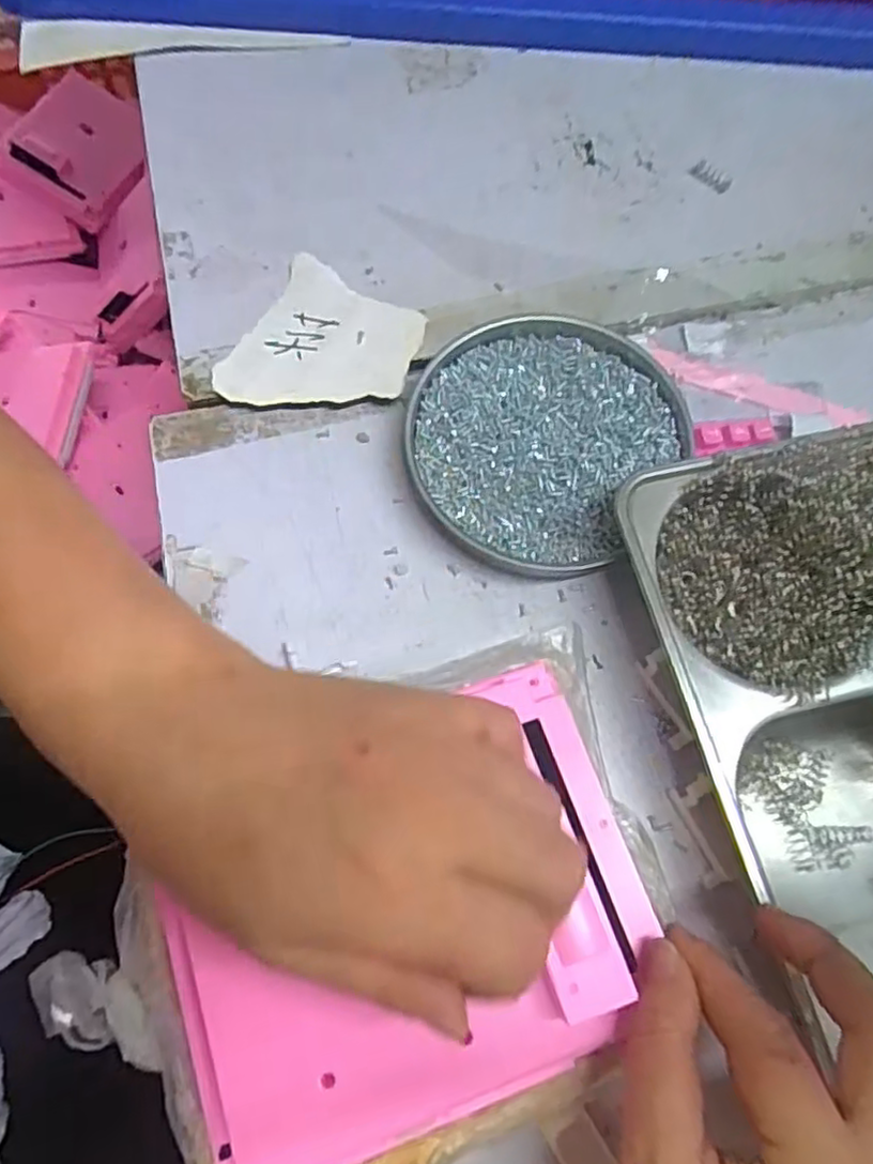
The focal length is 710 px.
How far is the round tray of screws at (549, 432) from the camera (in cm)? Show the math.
Opposite edges: (403, 447), (693, 447)
Real span ≈ 14.5 cm
Span in pixels = 693 - 403 = 290 px
Depth = focal length · real span / span in pixels = 710 · 14.5 / 290 = 35.5 cm
